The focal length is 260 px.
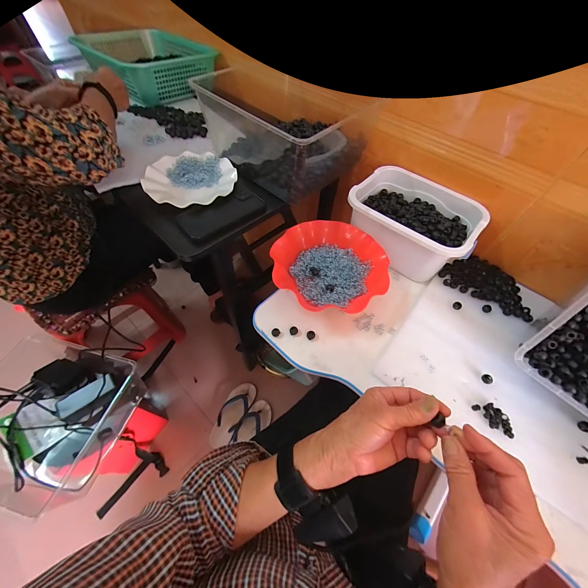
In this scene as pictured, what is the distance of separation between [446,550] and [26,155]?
67.7cm

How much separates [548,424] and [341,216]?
0.613 m

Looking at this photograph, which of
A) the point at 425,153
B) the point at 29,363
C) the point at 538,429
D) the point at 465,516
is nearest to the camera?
the point at 465,516

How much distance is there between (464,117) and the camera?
0.472 m

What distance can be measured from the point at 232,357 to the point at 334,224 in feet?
2.459

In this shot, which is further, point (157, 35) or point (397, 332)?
point (157, 35)

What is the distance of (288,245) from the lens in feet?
1.734

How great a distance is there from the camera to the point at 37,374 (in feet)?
2.142

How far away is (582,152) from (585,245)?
166 millimetres

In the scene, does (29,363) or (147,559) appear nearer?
(147,559)

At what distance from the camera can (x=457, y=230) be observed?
52.2 centimetres

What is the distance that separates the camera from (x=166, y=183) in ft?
1.769

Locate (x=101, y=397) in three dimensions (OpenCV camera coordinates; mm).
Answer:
(-486, 263, 649)

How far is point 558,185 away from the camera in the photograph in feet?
1.449

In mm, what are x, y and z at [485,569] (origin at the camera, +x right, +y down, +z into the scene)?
(146, 210, 196)

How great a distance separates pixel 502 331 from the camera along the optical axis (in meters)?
0.494

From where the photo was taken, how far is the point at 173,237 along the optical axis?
0.464m

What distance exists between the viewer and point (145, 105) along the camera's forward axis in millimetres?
716

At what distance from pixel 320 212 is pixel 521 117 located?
43.7cm

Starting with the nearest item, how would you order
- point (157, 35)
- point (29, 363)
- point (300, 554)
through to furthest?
point (300, 554)
point (29, 363)
point (157, 35)

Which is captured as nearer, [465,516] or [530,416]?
[465,516]

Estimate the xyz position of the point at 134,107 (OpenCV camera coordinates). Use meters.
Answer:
(-0.433, -0.504, 0.695)

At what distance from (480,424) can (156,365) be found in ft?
3.728
